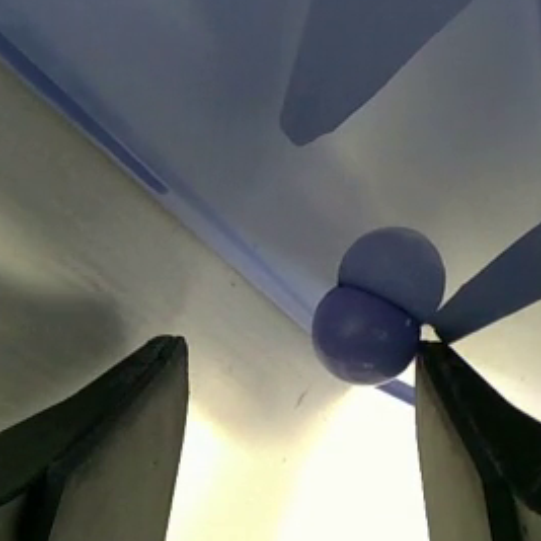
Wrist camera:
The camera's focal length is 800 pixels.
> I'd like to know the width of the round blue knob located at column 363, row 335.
Somewhere near 18 mm.
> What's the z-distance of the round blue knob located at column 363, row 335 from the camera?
Approximately 135 mm.
